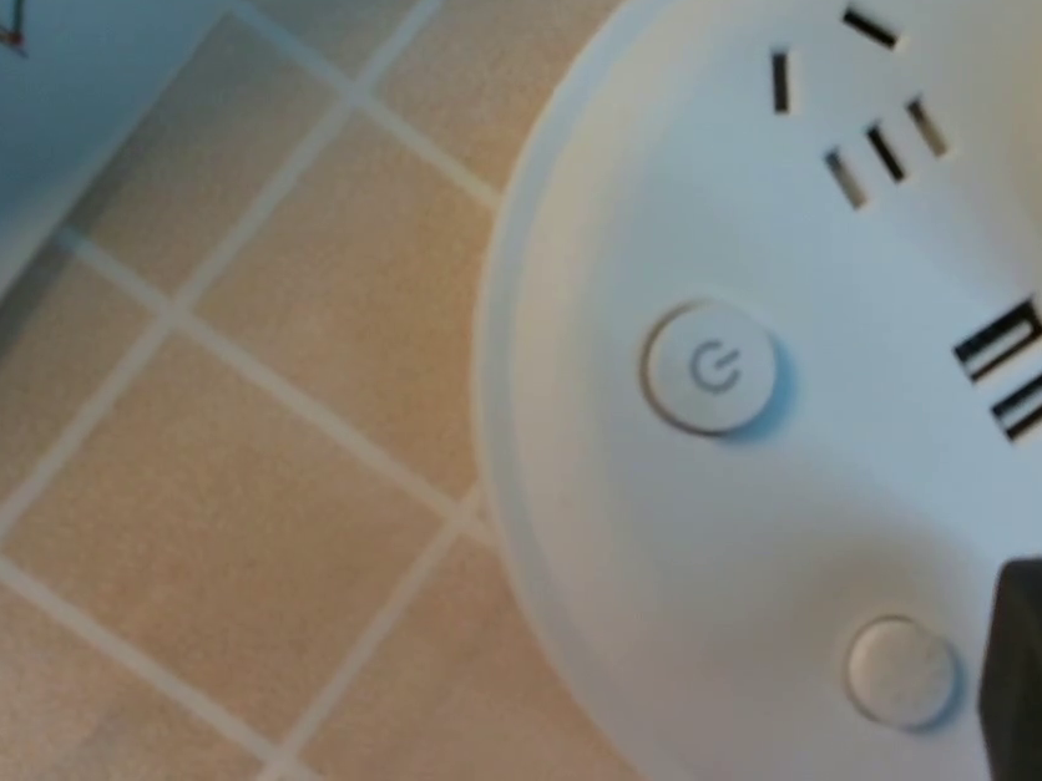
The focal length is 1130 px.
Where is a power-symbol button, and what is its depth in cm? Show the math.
Pixel: (713, 368)
Edges: (664, 324), (757, 416)
Apparent span = √((757 − 664)² + (416 − 324)²) = 131 px
True span ≈ 1.5 cm
Distance from the camera = focal length × true span ÷ apparent span = 1130 × 1.5 ÷ 131 = 12.9 cm
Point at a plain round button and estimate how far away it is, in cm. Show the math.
Pixel: (900, 670)
Edges: (850, 648), (957, 702)
Apparent span = √((957 − 850)² + (702 − 648)²) = 120 px
True span ≈ 1.5 cm
Distance from the camera = focal length × true span ÷ apparent span = 1130 × 1.5 ÷ 120 = 14.1 cm
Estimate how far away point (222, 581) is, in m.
0.15
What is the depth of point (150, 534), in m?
0.15
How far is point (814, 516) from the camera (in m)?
0.13
